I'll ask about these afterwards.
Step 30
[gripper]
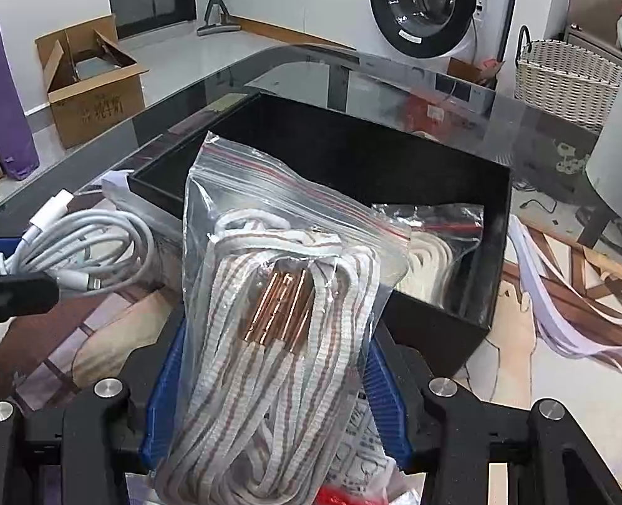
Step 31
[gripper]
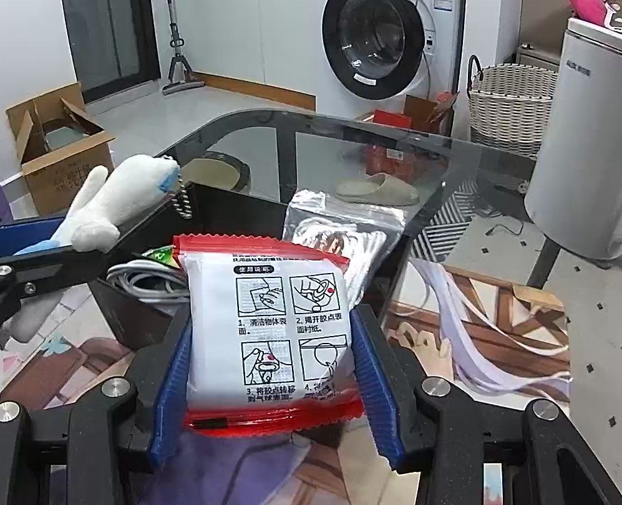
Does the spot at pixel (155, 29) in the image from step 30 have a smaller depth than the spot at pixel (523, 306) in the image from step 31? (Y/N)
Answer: N
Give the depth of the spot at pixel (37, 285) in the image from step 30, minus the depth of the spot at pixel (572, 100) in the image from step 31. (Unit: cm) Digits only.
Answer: -16.1
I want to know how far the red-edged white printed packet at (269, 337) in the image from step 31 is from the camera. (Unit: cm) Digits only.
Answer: 10.6
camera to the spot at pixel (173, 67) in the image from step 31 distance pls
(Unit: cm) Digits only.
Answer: 210.5
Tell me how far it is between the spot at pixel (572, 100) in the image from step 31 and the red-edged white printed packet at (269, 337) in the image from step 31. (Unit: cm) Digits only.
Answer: 36.3
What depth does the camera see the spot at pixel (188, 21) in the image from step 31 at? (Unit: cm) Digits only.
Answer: 194.2
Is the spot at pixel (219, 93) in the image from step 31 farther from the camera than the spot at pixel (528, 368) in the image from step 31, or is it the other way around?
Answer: spot at pixel (219, 93) in the image from step 31
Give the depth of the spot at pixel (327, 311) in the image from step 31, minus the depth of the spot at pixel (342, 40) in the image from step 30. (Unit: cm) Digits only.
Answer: -150.4
